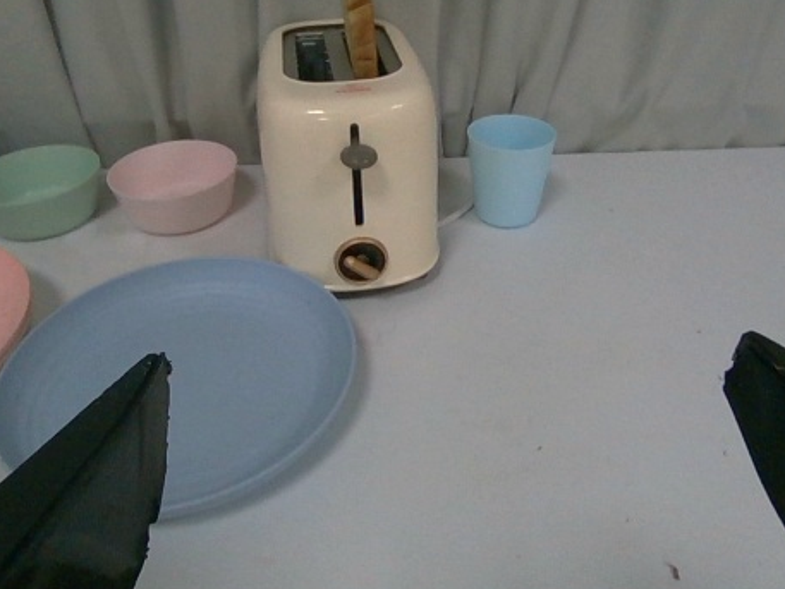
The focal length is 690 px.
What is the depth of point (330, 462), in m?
0.404
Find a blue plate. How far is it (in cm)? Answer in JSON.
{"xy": [255, 337], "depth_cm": 49.3}
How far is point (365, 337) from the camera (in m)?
0.498
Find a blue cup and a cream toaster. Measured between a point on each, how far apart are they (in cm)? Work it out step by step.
Blue cup: at (526, 139), depth ~ 62.6 cm
Cream toaster: at (351, 153), depth ~ 45.3 cm
Difference in the image plane ~ 15.9 cm
Depth difference = 62.6 - 45.3 = 17.3 cm
Distance = sqrt(difference in the image plane**2 + depth difference**2) = sqrt(15.9**2 + 17.3**2) = 23.5 cm
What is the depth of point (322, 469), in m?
0.399
